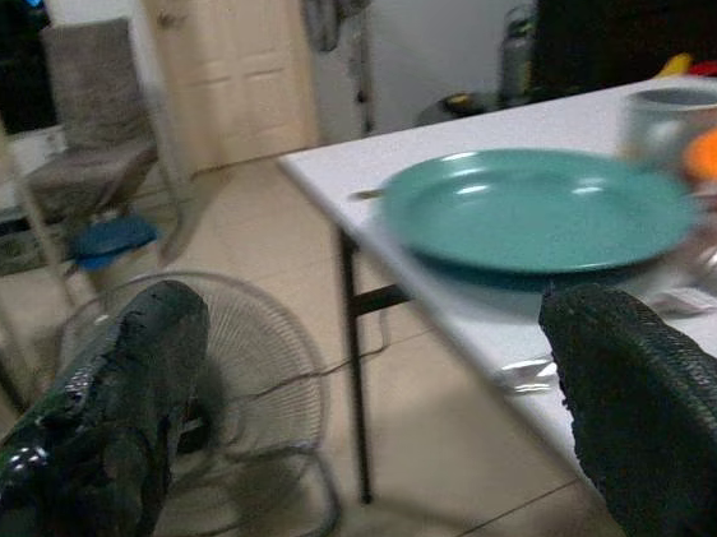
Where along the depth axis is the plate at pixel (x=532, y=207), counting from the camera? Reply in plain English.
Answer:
The range from the camera to the plate at pixel (x=532, y=207) is 0.432 m.
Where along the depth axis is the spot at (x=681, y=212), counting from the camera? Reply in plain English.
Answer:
The range from the camera to the spot at (x=681, y=212) is 0.354 m.
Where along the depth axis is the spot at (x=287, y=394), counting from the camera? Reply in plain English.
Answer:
The range from the camera to the spot at (x=287, y=394) is 0.892 m.
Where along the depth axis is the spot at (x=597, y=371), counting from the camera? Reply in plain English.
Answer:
The range from the camera to the spot at (x=597, y=371) is 0.080 m.
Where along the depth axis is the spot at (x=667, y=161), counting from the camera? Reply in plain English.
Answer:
The range from the camera to the spot at (x=667, y=161) is 0.421 m.
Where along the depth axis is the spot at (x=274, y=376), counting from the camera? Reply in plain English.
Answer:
The range from the camera to the spot at (x=274, y=376) is 0.880 m.
